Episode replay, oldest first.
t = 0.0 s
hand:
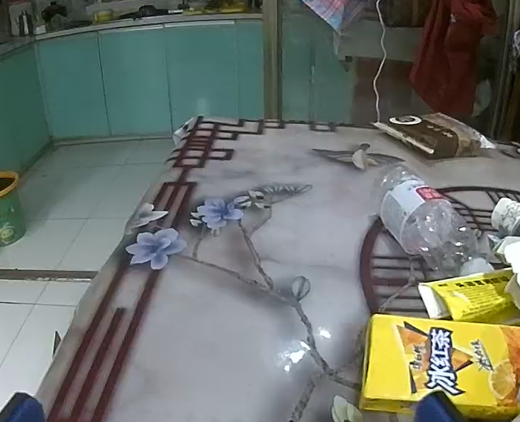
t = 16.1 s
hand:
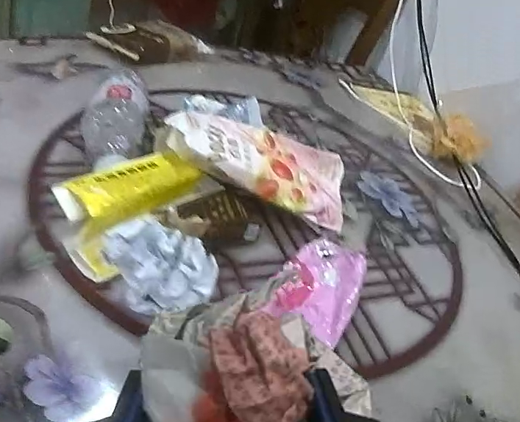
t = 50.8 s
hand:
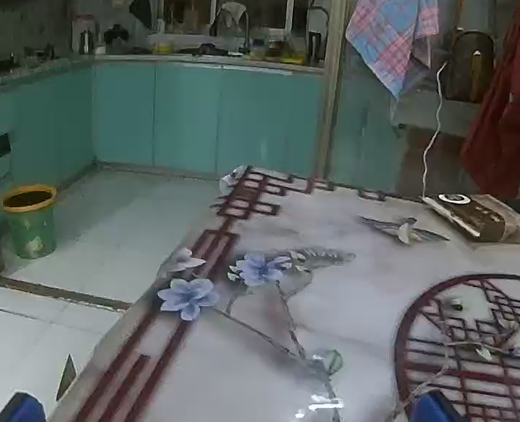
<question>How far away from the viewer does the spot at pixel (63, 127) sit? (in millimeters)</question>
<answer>2399</answer>
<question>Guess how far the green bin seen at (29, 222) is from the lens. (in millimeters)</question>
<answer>1745</answer>
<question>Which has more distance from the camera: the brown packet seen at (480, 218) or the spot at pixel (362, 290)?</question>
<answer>brown packet seen at (480, 218)</answer>
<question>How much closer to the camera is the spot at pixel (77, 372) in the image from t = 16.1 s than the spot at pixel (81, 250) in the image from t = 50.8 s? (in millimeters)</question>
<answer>1671</answer>
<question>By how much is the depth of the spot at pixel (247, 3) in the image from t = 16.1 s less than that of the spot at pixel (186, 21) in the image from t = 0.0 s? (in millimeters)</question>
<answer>1218</answer>
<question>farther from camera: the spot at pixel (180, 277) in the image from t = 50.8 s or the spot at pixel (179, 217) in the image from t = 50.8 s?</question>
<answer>spot at pixel (179, 217) in the image from t = 50.8 s</answer>
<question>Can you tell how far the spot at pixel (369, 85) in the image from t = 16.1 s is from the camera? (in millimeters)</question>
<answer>825</answer>
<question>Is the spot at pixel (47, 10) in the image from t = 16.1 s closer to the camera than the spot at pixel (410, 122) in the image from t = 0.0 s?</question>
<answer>nope</answer>
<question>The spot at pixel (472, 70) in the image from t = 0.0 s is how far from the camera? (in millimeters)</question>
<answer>1086</answer>
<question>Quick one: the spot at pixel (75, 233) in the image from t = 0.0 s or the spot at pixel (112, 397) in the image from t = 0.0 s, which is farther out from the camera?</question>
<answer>spot at pixel (75, 233) in the image from t = 0.0 s</answer>
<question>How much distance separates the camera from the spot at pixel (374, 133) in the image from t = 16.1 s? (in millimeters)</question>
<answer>641</answer>
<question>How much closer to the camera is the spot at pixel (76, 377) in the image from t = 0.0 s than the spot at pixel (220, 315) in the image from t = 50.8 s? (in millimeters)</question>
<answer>106</answer>
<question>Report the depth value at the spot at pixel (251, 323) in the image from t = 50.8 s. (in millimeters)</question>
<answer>391</answer>
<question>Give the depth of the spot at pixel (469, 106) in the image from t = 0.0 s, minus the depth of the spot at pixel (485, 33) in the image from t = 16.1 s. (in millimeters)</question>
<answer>484</answer>
